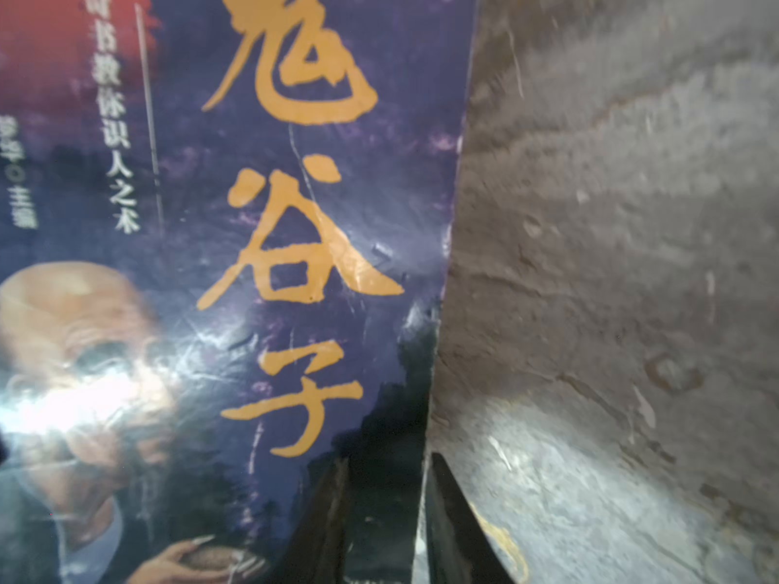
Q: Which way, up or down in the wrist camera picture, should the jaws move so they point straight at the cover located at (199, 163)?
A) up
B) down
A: A
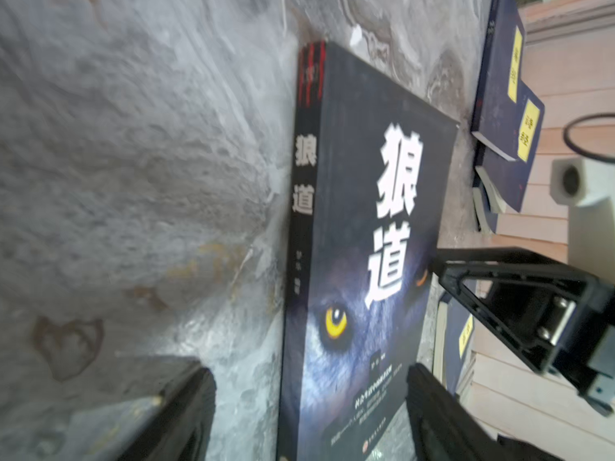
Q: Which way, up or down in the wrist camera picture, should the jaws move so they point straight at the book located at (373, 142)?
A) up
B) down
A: A
